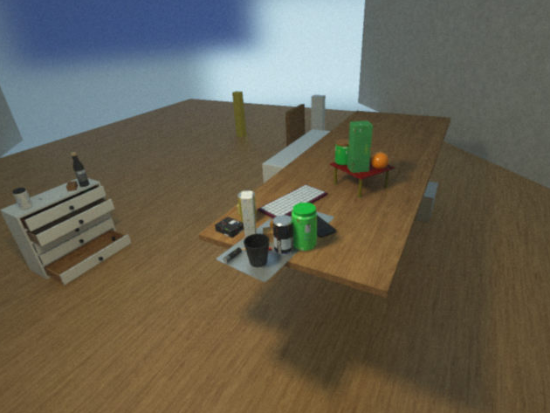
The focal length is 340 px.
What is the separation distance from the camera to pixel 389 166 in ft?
4.926

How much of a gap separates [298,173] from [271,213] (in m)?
0.444

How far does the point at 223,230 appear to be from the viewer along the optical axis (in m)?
1.266

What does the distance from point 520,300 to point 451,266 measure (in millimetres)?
377

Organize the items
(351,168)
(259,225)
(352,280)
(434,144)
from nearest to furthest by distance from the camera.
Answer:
(352,280)
(259,225)
(351,168)
(434,144)

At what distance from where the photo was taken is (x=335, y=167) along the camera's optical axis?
153.5cm

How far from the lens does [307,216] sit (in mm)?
1096

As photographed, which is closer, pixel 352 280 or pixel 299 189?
pixel 352 280

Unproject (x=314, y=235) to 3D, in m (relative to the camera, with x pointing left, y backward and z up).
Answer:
(-0.134, -1.142, -0.097)

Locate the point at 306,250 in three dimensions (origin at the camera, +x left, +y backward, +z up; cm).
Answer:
(-10.9, -115.3, -14.9)

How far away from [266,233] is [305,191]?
0.394 m

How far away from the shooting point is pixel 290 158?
2503mm

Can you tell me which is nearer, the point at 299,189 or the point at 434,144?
the point at 299,189

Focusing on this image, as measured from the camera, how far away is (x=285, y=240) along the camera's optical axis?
1.117 m

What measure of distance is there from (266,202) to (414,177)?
2.390 feet

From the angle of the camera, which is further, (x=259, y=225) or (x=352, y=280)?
(x=259, y=225)

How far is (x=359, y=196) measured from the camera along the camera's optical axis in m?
1.473

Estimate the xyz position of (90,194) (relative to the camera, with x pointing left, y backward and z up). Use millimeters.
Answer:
(1216, -2239, 80)

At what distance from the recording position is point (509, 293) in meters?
1.861

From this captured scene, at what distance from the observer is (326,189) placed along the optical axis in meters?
1.559

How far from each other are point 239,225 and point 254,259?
22.6 cm

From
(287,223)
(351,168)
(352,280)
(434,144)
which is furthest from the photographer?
(434,144)

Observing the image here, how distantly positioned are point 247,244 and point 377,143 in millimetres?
1303
